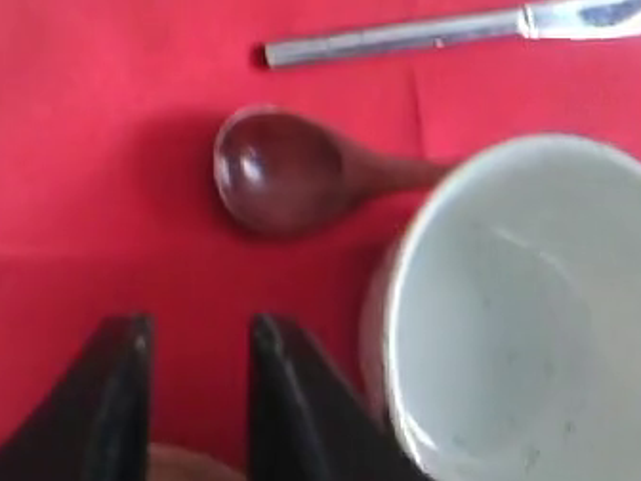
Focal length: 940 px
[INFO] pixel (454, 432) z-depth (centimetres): 32
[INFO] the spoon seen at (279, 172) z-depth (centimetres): 30
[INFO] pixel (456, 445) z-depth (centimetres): 32
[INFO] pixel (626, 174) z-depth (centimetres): 29
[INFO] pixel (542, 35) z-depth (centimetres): 37
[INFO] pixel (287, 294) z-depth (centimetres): 30
